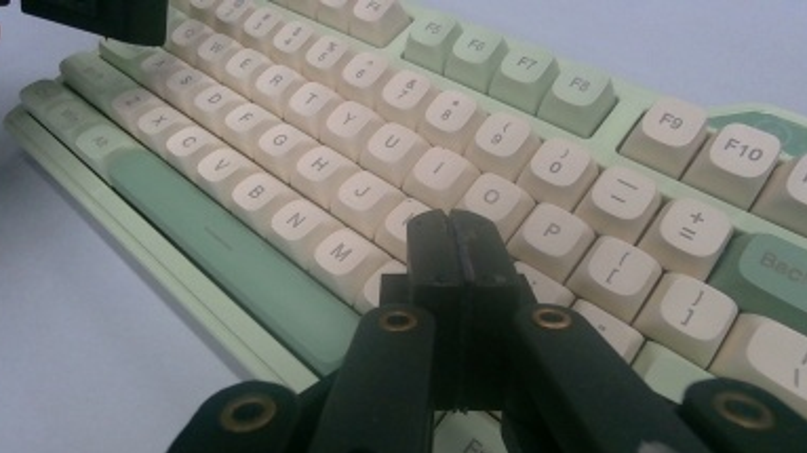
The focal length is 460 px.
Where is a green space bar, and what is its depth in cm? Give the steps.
Location: (289, 302)
Opposite edges: (213, 278), (250, 232)
Span in pixels = √((250 − 213)² + (278 − 232)²) = 59 px
Physical span ≈ 1.7 cm
Distance = focal length × physical span / span in pixels = 460 × 1.7 / 59 = 13.3 cm
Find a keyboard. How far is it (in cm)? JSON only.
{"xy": [251, 144], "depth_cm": 15.5}
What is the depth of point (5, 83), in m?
0.24
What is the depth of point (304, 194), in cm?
14.7
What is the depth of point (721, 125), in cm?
13.1
